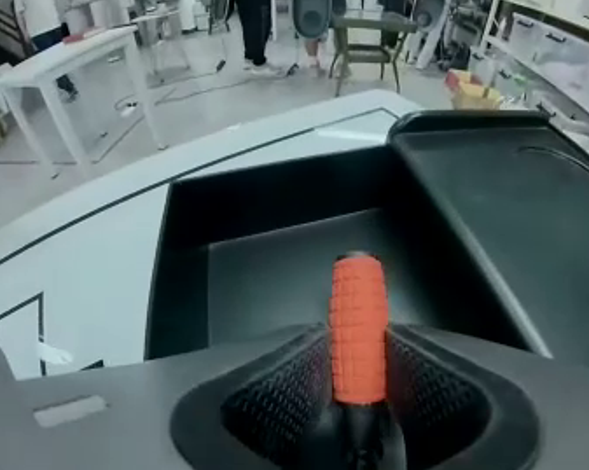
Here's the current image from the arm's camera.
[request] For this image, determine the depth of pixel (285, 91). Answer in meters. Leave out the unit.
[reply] 2.202
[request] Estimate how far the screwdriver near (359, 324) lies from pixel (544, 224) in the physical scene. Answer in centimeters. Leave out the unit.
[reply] 9.2
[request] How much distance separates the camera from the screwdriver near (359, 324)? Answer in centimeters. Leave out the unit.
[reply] 9.9
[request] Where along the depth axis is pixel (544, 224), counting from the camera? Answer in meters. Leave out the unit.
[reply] 0.082
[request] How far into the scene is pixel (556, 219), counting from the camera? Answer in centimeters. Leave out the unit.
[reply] 8.2
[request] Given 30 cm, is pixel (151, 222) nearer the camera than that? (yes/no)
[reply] yes
